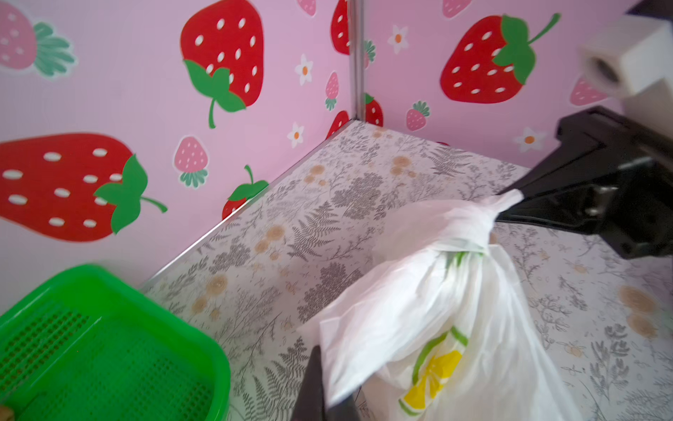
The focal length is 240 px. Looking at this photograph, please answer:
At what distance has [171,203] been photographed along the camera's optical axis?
46.2cm

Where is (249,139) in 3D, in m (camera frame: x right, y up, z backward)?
(-0.206, 0.153, -0.553)

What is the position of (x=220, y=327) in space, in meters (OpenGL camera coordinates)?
(-0.195, -0.183, -0.379)

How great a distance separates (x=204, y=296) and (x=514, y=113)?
763 millimetres

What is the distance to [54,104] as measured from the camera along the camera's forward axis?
0.304 metres

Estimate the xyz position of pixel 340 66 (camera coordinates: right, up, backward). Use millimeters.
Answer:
(9, 389, -708)

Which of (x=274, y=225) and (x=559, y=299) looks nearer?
(x=559, y=299)

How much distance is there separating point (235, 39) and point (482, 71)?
54.0 cm

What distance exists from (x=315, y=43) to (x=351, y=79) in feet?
0.610

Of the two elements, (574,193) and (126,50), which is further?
(126,50)

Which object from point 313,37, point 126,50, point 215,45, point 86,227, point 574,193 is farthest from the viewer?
point 313,37

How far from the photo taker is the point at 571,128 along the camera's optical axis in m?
0.200

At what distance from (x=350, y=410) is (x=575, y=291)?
48.7cm

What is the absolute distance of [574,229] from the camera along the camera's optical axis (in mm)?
199

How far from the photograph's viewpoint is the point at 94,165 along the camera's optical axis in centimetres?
35.5

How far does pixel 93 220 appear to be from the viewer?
0.373 m

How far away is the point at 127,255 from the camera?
1.401 ft

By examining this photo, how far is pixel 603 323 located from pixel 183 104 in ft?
2.406

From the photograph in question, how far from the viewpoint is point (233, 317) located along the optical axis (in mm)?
388

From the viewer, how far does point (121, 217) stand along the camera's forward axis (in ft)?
1.323

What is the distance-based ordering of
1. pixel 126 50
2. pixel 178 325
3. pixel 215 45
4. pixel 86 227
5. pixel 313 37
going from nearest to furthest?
pixel 178 325 → pixel 126 50 → pixel 86 227 → pixel 215 45 → pixel 313 37

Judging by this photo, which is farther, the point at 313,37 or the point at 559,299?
the point at 313,37

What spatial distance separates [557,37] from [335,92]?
1.596 ft
